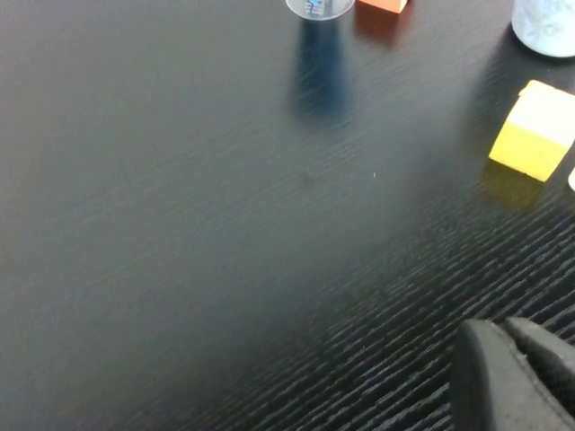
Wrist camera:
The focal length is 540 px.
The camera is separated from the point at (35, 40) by 393 millimetres.
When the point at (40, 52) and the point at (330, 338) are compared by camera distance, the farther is the point at (40, 52).
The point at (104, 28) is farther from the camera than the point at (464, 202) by 92 millimetres.
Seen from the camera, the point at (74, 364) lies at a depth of 269 millimetres.
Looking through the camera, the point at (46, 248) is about 304 millimetres away.
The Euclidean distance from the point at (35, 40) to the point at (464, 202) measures 315 millimetres.
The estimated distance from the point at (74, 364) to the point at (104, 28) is 245 millimetres.
